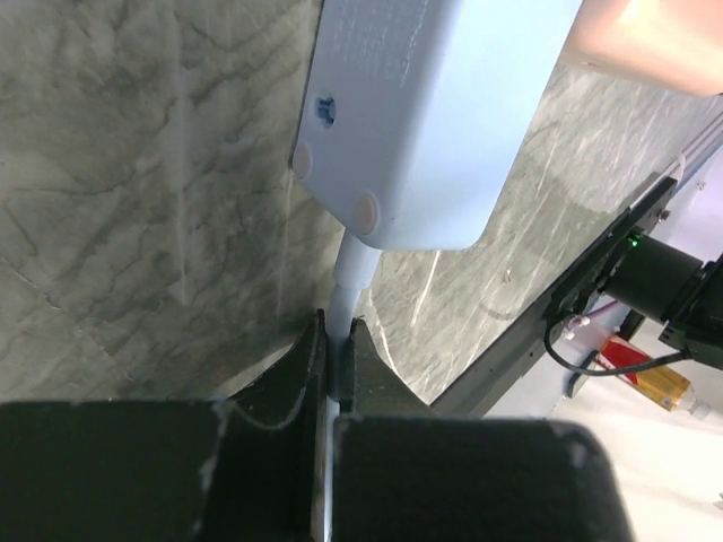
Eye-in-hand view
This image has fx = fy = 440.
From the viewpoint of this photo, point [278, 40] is 91 millimeters away.
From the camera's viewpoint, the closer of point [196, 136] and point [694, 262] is point [196, 136].
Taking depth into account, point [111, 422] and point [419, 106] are 64 millimeters apart.
